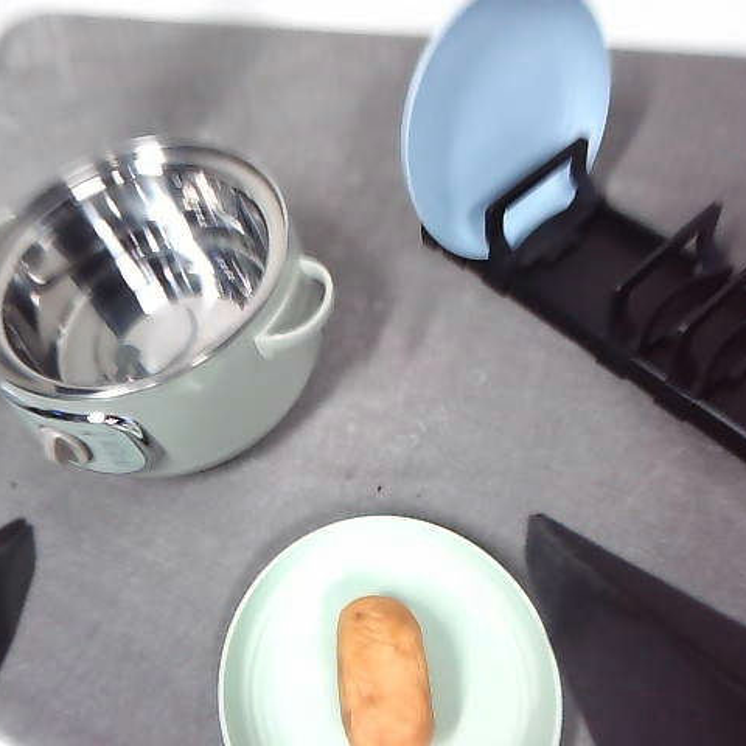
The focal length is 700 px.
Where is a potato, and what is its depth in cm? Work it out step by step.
Location: (386, 707)
Opposite edges: (338, 675), (426, 669)
Apparent size = sqrt((426 - 338)**2 + (675 - 669)**2) = 88 px
Real size ~ 4.9 cm
Depth = focal length * real size / apparent size = 700 * 4.9 / 88 = 39.0 cm
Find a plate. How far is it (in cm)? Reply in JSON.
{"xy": [493, 669], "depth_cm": 42.1}
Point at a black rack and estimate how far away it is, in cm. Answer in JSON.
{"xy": [659, 306], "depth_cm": 50.7}
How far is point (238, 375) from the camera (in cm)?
45.8
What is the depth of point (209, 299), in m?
0.62
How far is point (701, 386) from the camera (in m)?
0.47
